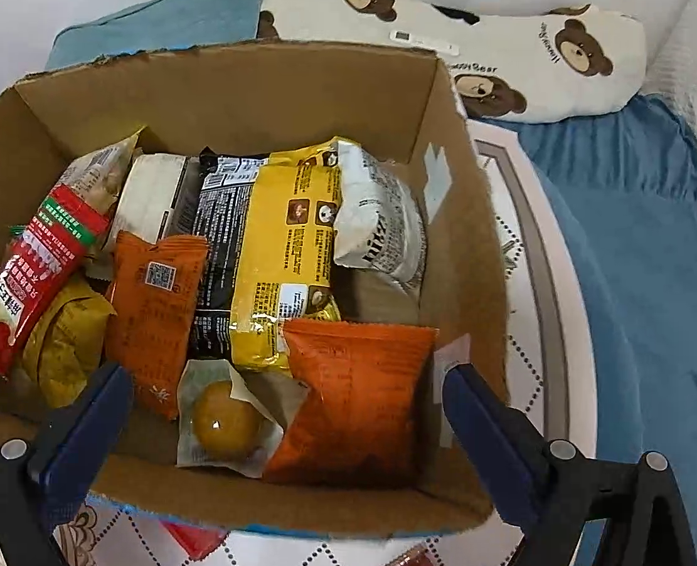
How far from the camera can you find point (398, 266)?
222mm

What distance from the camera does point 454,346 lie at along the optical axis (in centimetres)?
18.7

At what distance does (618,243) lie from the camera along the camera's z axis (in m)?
0.640

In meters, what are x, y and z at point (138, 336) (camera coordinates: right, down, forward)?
(-0.116, 0.032, 0.194)

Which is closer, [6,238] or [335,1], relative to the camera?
[6,238]

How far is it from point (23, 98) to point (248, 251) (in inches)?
9.32

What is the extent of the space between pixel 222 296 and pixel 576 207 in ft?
2.369

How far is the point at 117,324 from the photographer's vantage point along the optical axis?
188 millimetres

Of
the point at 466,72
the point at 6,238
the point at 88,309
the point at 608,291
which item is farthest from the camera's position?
the point at 466,72

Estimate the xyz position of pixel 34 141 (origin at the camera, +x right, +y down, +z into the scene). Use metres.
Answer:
(-0.263, -0.119, 0.233)

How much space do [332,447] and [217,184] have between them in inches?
7.06

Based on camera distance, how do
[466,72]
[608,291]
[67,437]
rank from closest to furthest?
[67,437] → [608,291] → [466,72]

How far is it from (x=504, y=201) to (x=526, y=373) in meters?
0.142

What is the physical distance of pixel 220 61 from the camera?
0.206 meters

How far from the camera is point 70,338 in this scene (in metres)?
0.167

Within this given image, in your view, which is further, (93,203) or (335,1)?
(335,1)

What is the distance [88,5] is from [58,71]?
986 millimetres

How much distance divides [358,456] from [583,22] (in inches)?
40.52

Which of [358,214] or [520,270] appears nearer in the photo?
[358,214]

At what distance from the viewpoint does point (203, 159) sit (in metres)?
0.263

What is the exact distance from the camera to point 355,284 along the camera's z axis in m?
0.253

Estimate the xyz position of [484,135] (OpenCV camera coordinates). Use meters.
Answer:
(0.138, -0.141, 0.346)

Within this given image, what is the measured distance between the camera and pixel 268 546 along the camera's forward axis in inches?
7.59
